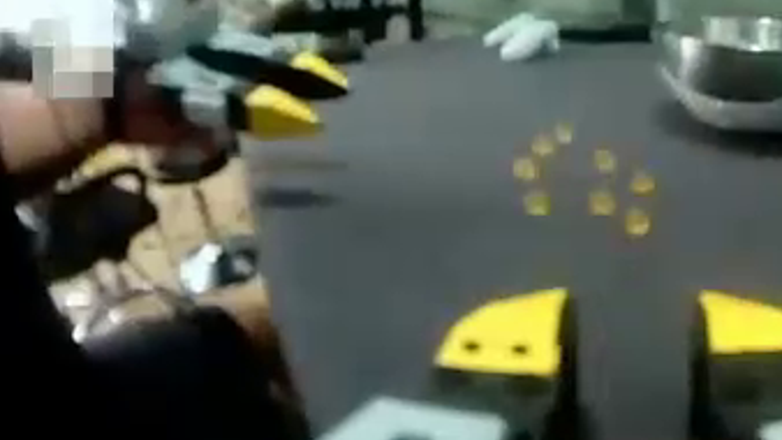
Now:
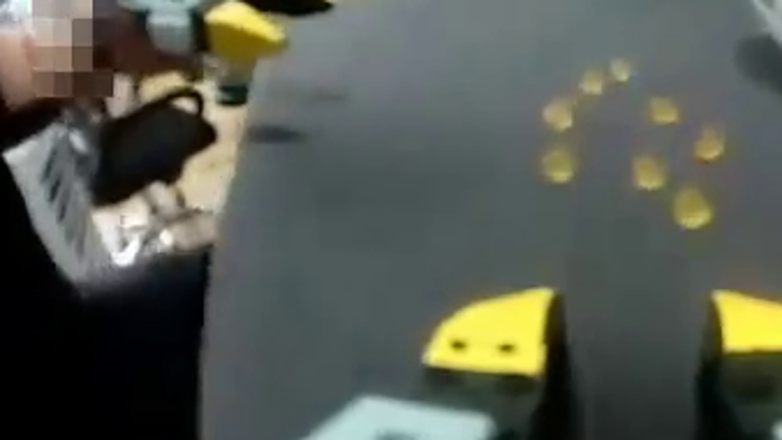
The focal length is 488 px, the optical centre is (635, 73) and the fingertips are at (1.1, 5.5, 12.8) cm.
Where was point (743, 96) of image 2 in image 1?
[662, 146]
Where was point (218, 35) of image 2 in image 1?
[257, 116]
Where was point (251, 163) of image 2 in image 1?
[266, 222]
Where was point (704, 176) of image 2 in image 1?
[643, 204]
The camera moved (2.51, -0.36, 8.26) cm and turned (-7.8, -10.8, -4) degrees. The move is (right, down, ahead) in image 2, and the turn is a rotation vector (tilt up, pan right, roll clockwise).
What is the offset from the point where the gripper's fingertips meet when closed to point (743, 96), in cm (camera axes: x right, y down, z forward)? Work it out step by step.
Match in image 1: (662, 146)
Lens distortion: too large to triangulate
Estimated depth ≈ 30.8 cm
Right of the camera ≈ 7.0 cm
Down from the camera ≈ 1.5 cm
Offset = (right, down, depth) − fingertips = (7.0, 1.5, 30.8) − (1.1, 5.5, 12.8) = (5.9, -4.0, 18.0) cm
If I closed now, would that point be between the fingertips? no
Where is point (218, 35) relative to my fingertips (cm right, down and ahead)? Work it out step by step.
Match in image 1: (257, 116)
Lens distortion: too large to triangulate
Estimated depth ≈ 18.5 cm
Right of the camera ≈ -21.8 cm
Down from the camera ≈ -1.9 cm
Offset = (right, down, depth) − fingertips = (-21.8, -1.9, 18.5) − (1.1, 5.5, 12.8) = (-22.9, -7.4, 5.7) cm
If I closed now, would that point be between the fingertips? no
